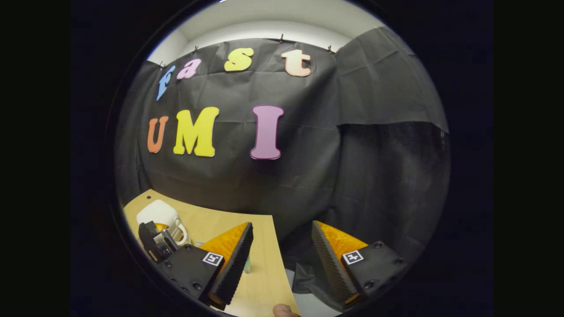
What is the distance between the camera and the spot at pixel (339, 102)? Roughly is fine. Tell me briefly.
The spot at pixel (339, 102) appears at a camera distance of 811 mm.
Along the viewing direction, how far away is the spot at pixel (320, 187)? Roughly is fine. Tell me briefly.
The depth of the spot at pixel (320, 187) is 913 mm.
Please tell me the depth of the spot at pixel (287, 135) as seen from the camera. Roughly is fine. Tell me briefly.
The distance between the lens and the spot at pixel (287, 135) is 818 mm.
Report the depth value at the spot at pixel (235, 195). Roughly is fine. Tell me briefly.
The camera is separated from the spot at pixel (235, 195) by 847 mm.
distance camera the spot at pixel (243, 194)
Roughly is fine. Tell me briefly.
Relative to the camera, the spot at pixel (243, 194) sits at a depth of 851 mm.
How far away does the spot at pixel (276, 174) sit from the point where this was shot? Roughly is fine. Tell me briefly.
The spot at pixel (276, 174) is at a depth of 852 mm.
The spot at pixel (177, 193) is how far from the camera? Roughly is fine. Tell me briefly.
The estimated depth of the spot at pixel (177, 193) from the camera is 786 mm.
